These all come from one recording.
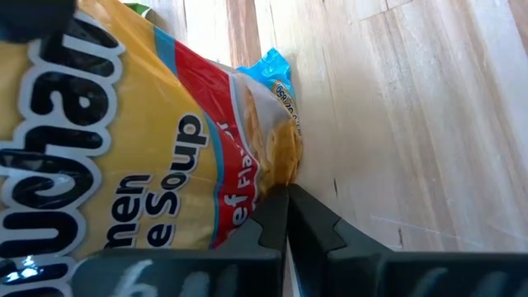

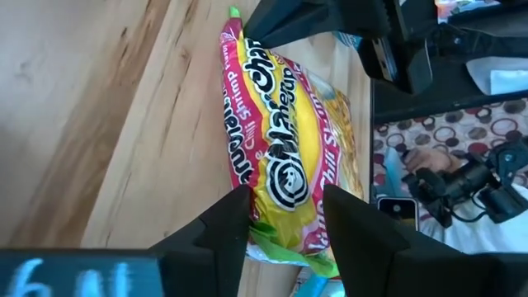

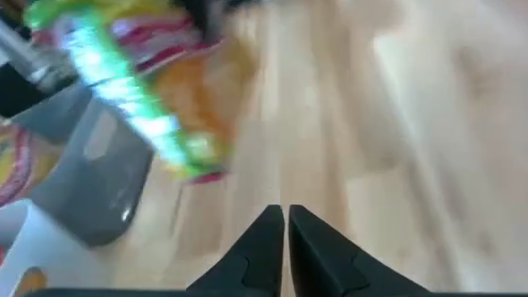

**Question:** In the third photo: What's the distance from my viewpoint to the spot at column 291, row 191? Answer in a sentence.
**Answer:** The depth of the spot at column 291, row 191 is 9.2 inches.

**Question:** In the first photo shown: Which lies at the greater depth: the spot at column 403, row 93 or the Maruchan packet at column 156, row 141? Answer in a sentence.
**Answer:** Between the spot at column 403, row 93 and the Maruchan packet at column 156, row 141, the greater distance from the camera belongs to the spot at column 403, row 93.

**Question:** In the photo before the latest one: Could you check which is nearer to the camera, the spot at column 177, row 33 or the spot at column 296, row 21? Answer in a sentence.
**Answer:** The nearer to the camera, of the spot at column 177, row 33 and the spot at column 296, row 21, is the spot at column 177, row 33.

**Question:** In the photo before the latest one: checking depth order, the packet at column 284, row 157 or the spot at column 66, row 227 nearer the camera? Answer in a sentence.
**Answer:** Between the spot at column 66, row 227 and the packet at column 284, row 157, the nearer to the camera turns out to be the spot at column 66, row 227.

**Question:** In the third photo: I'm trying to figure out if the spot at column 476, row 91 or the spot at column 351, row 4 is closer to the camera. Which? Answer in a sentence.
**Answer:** Looking at the spot at column 476, row 91 and the spot at column 351, row 4, the camera sits closer to the spot at column 476, row 91.

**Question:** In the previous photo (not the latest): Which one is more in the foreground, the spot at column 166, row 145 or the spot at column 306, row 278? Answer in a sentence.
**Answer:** Of the spot at column 166, row 145 and the spot at column 306, row 278, the camera is closer to the spot at column 166, row 145.

